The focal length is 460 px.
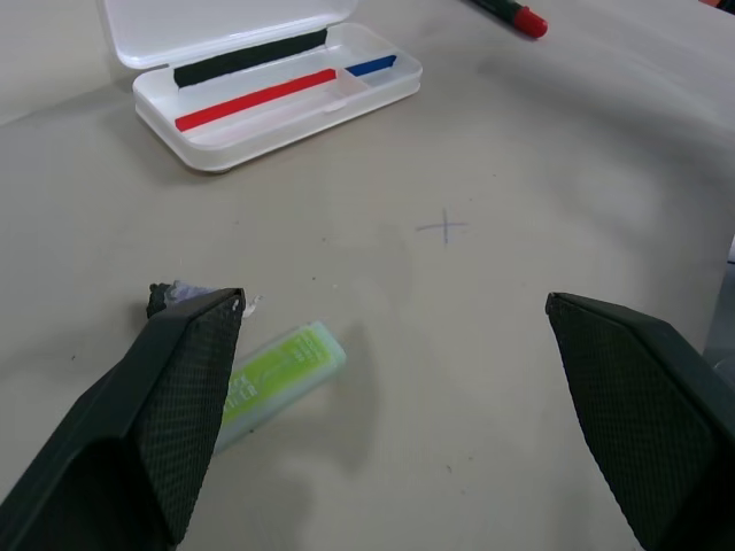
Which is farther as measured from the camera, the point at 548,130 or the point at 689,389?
the point at 548,130

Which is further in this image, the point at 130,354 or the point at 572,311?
the point at 572,311

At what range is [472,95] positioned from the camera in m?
0.347

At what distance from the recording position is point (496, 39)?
1.386ft

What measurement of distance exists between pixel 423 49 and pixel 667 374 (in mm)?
380

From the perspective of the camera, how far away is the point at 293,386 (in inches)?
6.93

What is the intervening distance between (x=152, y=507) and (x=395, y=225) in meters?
0.199

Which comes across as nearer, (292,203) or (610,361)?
(610,361)

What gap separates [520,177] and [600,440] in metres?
0.238

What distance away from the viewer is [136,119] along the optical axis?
270mm

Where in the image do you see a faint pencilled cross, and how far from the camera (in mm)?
(445,229), 250 mm

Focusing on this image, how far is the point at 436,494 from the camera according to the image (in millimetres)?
162

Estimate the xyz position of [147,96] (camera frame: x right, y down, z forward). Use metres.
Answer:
(-0.138, -0.114, 0.282)

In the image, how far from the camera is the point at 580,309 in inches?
3.54

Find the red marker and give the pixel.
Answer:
(513, 15)

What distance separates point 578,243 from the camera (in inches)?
10.23

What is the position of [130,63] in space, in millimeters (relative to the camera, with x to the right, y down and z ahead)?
(-148, -134, 279)

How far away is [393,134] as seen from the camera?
30.1cm

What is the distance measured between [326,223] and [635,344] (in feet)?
0.609
